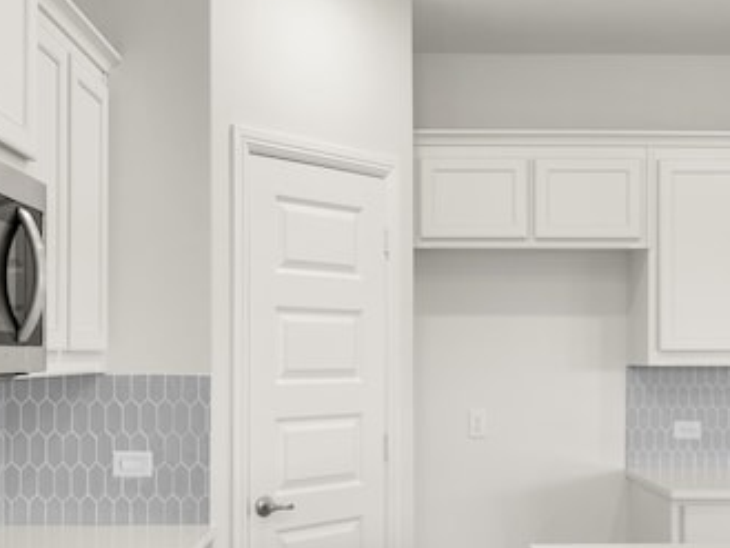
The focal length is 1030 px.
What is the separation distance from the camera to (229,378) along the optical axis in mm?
3160

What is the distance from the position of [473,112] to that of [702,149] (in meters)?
1.00

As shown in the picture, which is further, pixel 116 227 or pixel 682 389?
pixel 682 389

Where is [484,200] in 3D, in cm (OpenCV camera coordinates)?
(49, -30, 421)

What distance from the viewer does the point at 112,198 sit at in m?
3.15

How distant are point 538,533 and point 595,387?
2.28 feet

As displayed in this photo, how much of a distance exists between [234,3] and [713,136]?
206cm

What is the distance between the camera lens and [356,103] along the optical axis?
362cm

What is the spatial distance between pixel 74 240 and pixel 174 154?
1.59 ft

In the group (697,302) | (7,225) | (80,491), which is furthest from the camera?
(697,302)

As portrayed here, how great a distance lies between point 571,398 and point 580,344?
0.24 m

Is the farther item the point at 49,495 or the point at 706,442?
the point at 706,442

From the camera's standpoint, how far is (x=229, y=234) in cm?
319

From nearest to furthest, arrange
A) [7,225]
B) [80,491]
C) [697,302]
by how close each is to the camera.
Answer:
[7,225] → [80,491] → [697,302]

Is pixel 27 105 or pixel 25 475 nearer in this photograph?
pixel 27 105

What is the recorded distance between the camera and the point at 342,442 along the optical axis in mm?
3483

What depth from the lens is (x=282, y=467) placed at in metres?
3.28

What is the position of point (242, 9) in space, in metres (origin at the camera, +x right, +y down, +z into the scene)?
(-0.38, -0.82, 3.29)

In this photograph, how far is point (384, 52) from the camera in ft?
12.4

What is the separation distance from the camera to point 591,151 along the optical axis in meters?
4.21

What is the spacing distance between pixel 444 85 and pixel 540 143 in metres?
0.58

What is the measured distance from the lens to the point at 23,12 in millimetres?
2162

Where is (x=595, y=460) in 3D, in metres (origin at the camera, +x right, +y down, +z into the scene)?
(1.02, 0.82, 4.45)
